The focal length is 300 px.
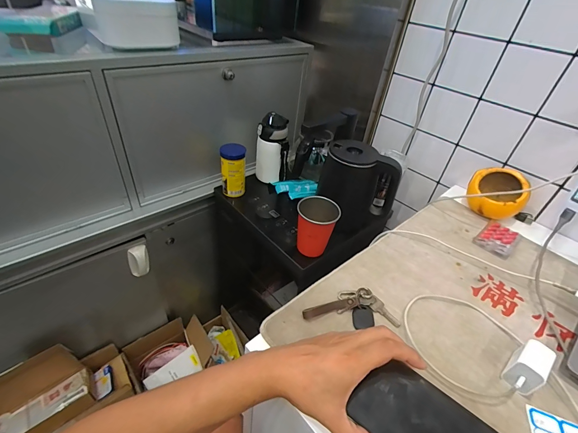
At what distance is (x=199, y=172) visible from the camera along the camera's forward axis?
756 mm

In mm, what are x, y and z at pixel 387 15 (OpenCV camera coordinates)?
(209, -426, 626)

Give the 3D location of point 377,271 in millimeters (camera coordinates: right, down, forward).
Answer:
(135, 83, 447)

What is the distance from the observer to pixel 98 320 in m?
0.86

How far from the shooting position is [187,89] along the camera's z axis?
0.62 m

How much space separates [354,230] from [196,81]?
47.1 centimetres

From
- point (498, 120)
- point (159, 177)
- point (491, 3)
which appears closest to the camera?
point (491, 3)

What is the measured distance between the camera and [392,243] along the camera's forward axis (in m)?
0.50

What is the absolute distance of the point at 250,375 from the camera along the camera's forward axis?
0.28 m

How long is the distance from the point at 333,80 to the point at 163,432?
0.82 m

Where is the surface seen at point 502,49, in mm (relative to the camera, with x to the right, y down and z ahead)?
(391, -307, 541)

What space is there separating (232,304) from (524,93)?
1078 millimetres

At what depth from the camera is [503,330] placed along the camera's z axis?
15.31 inches

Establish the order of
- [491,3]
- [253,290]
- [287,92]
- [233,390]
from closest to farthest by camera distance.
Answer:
[233,390]
[491,3]
[287,92]
[253,290]

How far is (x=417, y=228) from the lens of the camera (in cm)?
53.4

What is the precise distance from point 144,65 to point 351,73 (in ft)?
1.58

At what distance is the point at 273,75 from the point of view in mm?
739

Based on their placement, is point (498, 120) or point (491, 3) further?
point (498, 120)

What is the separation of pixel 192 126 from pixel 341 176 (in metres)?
0.36

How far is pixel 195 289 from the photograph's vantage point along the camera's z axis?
1101 mm

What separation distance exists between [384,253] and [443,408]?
0.23m

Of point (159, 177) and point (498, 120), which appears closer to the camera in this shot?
point (498, 120)

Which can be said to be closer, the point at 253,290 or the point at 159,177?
the point at 159,177
